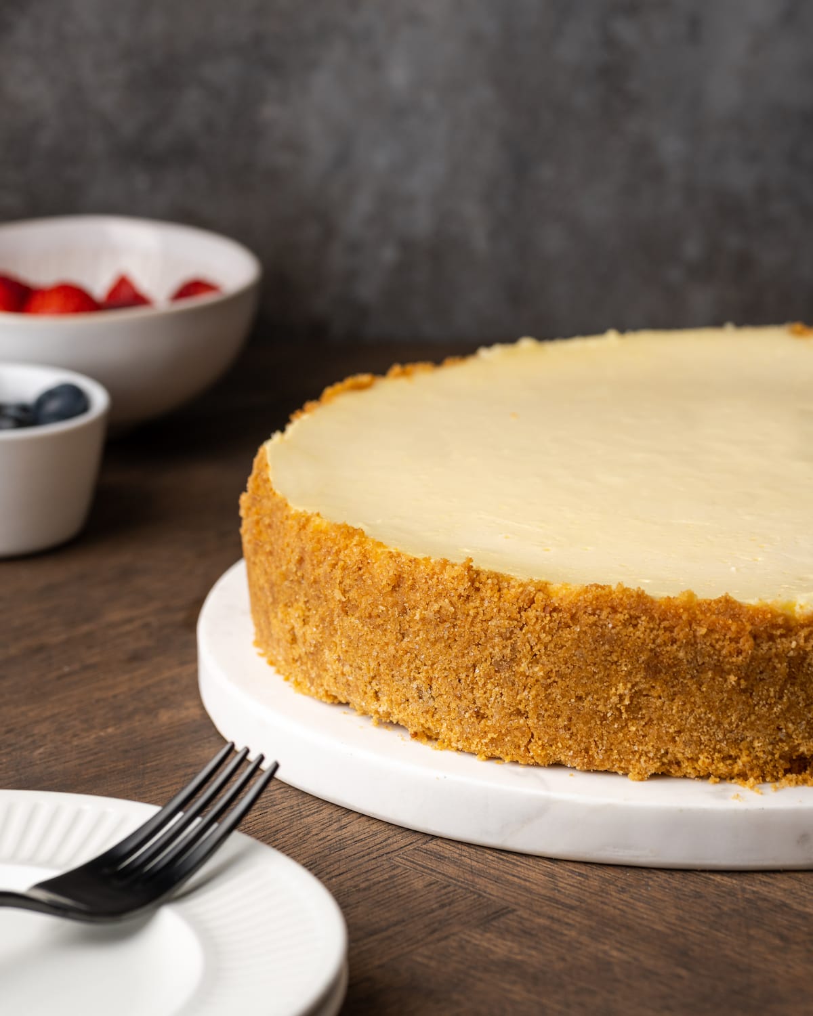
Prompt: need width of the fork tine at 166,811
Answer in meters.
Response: 0.003 m

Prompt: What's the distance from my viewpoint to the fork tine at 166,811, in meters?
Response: 0.479 m

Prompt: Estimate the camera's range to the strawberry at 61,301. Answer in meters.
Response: 0.786 m

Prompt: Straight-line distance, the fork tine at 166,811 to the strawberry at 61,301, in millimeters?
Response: 353 mm

